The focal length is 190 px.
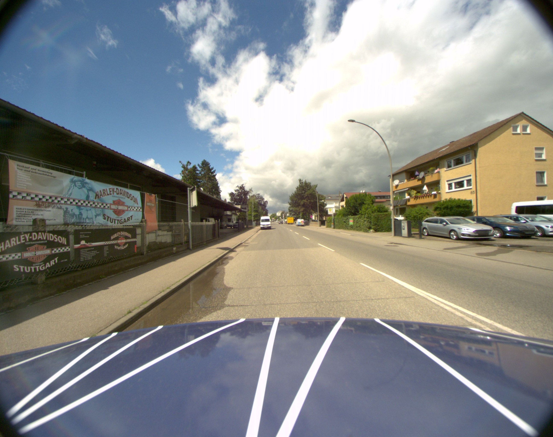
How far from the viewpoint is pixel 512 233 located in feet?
38.8

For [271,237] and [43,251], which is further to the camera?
[271,237]

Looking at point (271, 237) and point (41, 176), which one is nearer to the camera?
point (41, 176)

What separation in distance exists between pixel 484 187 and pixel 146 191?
3268 centimetres

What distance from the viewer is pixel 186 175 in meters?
60.4

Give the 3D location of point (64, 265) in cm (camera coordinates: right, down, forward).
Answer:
(-457, 95, 417)

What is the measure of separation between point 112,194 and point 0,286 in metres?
4.30

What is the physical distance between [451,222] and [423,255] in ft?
29.0

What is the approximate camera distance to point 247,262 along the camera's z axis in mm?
8347

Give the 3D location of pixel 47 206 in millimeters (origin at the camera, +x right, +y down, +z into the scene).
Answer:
(-5672, -357, 4780)

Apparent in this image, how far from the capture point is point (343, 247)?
1140 centimetres

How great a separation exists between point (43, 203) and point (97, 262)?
1885 millimetres

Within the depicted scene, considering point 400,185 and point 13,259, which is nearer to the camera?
point 13,259

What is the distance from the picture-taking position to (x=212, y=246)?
12.7m

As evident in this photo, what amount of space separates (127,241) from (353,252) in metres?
9.16

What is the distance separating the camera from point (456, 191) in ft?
76.4

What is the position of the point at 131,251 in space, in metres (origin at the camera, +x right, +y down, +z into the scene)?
(-4.60, 0.98, 6.12)

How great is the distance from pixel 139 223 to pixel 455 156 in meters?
32.0

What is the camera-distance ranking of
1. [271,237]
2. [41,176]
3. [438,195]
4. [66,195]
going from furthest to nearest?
[438,195] > [271,237] > [66,195] > [41,176]

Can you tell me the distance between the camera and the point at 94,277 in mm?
4869

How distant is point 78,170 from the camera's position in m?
9.78

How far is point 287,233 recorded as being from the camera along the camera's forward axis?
76.3 ft

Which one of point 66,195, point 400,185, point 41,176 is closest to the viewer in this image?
point 41,176
